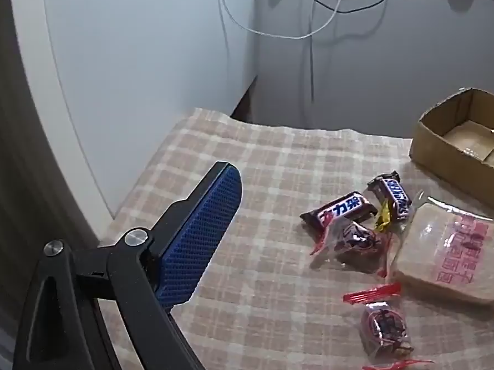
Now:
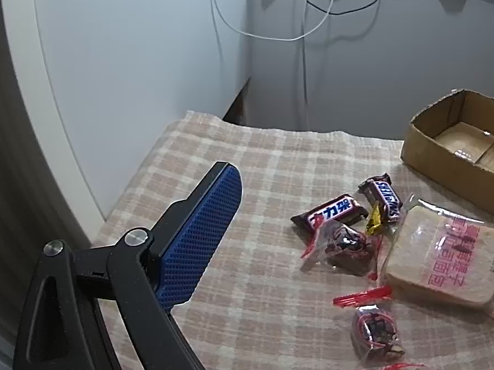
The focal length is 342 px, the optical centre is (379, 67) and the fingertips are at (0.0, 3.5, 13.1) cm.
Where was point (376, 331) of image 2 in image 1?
[386, 328]
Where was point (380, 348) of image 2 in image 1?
[389, 345]
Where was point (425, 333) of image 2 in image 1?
[433, 329]
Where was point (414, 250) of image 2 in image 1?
[423, 247]
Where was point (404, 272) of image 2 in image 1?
[413, 269]
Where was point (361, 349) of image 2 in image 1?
[370, 346]
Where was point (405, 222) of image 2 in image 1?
[414, 220]
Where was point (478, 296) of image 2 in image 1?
[486, 293]
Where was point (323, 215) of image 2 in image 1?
[332, 212]
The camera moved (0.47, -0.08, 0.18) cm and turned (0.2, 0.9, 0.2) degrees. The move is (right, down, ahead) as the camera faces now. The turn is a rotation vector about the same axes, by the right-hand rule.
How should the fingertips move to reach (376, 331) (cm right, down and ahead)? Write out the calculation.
Match in image 1: (386, 328)
Lens distortion: too large to triangulate
Depth ≈ 19.7 cm
Right of the camera ≈ -0.2 cm
Down from the camera ≈ 19.5 cm
Offset = (right, down, depth) − fingertips = (-0.2, 19.5, 19.7) − (0.0, 3.5, 13.1) = (-0.2, 16.0, 6.6) cm
Between the fingers? no
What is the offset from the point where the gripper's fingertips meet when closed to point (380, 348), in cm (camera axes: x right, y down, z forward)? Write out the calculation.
Match in image 1: (389, 345)
Lens distortion: too large to triangulate
Depth ≈ 18.5 cm
Right of the camera ≈ 0.1 cm
Down from the camera ≈ 20.4 cm
Offset = (right, down, depth) − fingertips = (0.1, 20.4, 18.5) − (0.0, 3.5, 13.1) = (0.1, 16.9, 5.4) cm
Between the fingers? no
